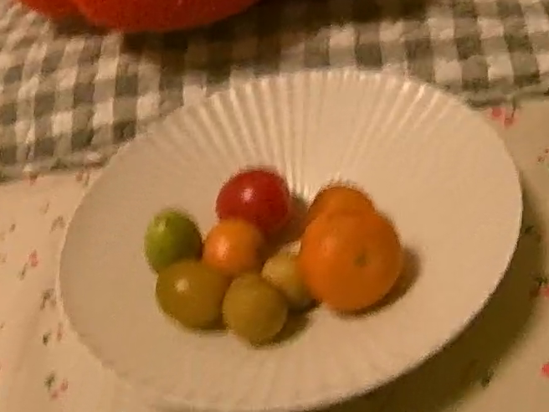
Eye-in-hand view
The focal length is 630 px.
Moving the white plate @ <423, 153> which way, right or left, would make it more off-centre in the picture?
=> right
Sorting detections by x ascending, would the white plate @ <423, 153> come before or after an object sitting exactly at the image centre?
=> after
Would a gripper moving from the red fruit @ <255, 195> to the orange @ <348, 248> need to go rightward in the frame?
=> yes
